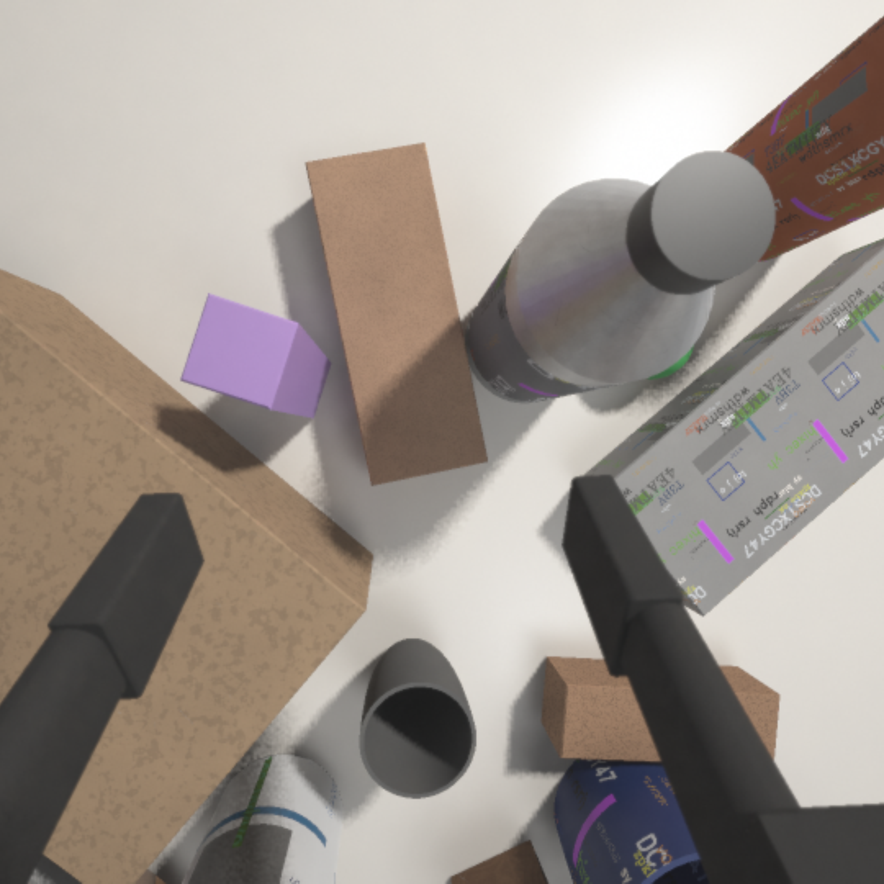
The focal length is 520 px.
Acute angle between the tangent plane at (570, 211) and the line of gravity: 32 degrees
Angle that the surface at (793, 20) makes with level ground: 0 degrees
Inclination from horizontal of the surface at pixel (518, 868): 90 degrees
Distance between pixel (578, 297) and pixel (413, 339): 111 millimeters
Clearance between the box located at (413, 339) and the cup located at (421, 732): 84 millimeters
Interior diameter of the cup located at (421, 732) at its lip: 47 millimeters
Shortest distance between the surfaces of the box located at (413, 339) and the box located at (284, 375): 9 millimeters
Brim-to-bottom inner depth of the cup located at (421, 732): 63 millimeters
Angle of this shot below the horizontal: 84 degrees
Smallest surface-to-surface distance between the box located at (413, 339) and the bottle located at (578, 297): 5 millimeters
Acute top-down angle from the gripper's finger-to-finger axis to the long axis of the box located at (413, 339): 81 degrees
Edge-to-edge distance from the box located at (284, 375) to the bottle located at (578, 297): 73 millimeters
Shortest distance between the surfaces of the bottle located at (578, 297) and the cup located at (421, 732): 134 millimeters
